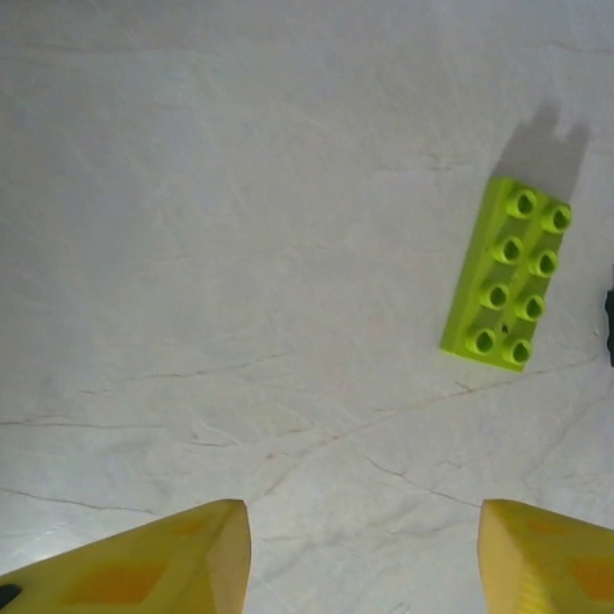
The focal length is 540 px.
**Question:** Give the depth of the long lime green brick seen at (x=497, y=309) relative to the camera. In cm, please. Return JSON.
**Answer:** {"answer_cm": 17.9}

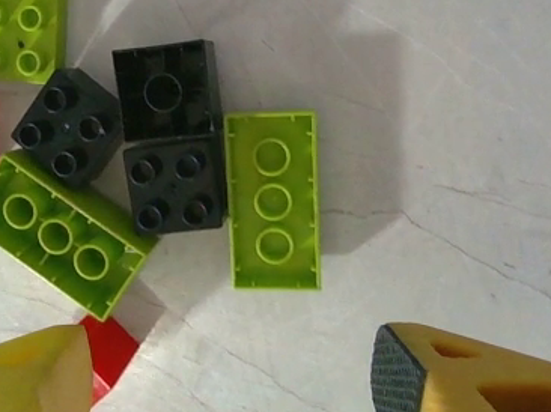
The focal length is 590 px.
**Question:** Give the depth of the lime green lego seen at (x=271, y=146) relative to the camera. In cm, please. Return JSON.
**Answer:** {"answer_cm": 20.8}

